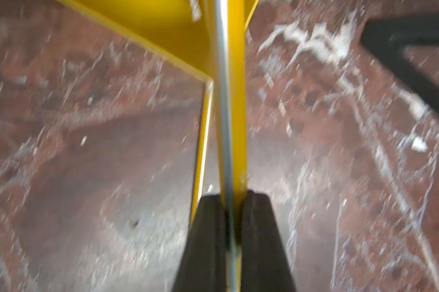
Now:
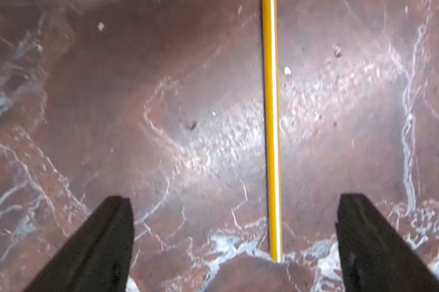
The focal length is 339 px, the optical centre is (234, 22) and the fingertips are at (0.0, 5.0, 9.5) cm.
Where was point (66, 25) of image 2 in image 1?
[58, 137]
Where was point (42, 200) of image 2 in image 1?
[2, 277]
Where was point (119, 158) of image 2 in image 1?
[73, 245]
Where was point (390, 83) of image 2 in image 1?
[280, 205]
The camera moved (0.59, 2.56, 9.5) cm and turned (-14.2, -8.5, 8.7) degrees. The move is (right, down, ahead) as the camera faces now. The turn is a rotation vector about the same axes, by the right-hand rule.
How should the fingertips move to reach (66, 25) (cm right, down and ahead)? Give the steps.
In image 1: (58, 137)
Lens distortion: small
Without the rotation = (58, 137) rotated by (14.2, 8.5, -8.7) degrees = (136, 64)
Parallax in x = 136 - 66 = 70 px
Pixels from centre = 136 - 234 = -98 px
Depth = (focal length · move right - pixels from centre · move ahead) / parallax = (339 · 0.59 - (-98) · 9.5) / 70 = (200.01 - (-931)) / 70 = 1131.01 / 70 = 16.2 cm
Right of the camera = (x - centre x) · depth / focal length = (66 - 234) · 16.2 / 339 = -8.0 cm
Down from the camera = (y - centre y) · depth / focal length = (25 - 22) · 16.2 / 339 = 0.1 cm
From the fingertips = (right, down, depth) - fingertips = (-8.0, 0.1, 16.2) - (0.0, 5.0, 9.5) = (-8.0, -4.9, 6.7) cm
Is that point where the fingertips would close? no
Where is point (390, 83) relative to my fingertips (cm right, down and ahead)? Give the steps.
In image 1: (280, 205)
Lens distortion: small
Without the rotation = (280, 205) rotated by (14.2, 8.5, -8.7) degrees = (346, 100)
Parallax in x = 346 - 390 = -44 px
Pixels from centre = 346 - 234 = 112 px
Depth = (focal length · move right - pixels from centre · move ahead) / parallax = (339 · 0.59 - 112 · 9.5) / (-44) = (200.01 - 1064) / (-44) = -863.99 / (-44) = 19.6 cm
Right of the camera ≈ 9.0 cm
Down from the camera ≈ 3.3 cm
From the fingertips = (right, down, depth) - fingertips = (9.0, 3.3, 19.6) - (0.0, 5.0, 9.5) = (9.0, -1.7, 10.1) cm
Is that point where the fingertips would close? no
